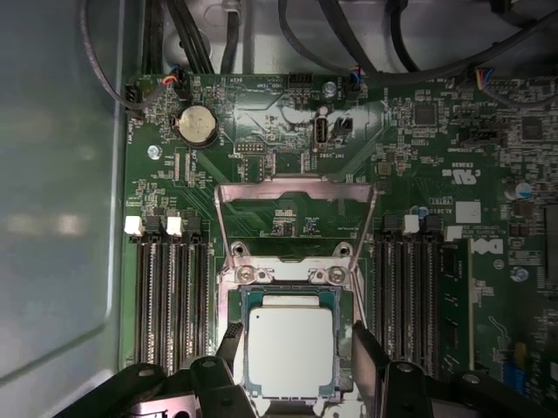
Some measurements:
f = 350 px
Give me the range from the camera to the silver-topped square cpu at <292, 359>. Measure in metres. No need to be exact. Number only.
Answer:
0.17
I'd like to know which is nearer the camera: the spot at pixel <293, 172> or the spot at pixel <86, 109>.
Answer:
spot at pixel <86, 109>
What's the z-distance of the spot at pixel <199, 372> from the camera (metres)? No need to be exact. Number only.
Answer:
0.10
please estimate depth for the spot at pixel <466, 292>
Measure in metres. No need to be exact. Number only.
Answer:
0.15
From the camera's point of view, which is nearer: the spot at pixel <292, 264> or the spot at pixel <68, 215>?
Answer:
spot at pixel <68, 215>
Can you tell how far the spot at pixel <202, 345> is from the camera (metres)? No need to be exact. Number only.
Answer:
0.18
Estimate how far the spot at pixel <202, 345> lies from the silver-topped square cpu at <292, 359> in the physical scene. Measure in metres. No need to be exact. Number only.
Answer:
0.05
